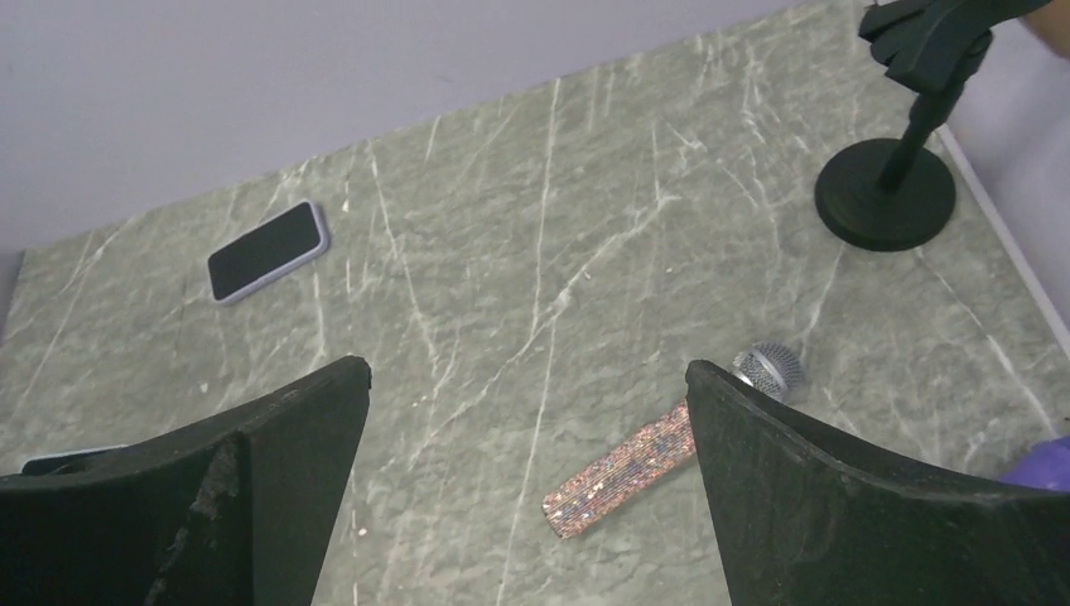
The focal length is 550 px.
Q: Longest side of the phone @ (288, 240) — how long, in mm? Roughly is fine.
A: roughly 154 mm
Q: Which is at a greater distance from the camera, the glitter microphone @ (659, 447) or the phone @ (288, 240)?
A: the phone
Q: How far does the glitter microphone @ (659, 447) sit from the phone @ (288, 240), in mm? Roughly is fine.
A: roughly 474 mm
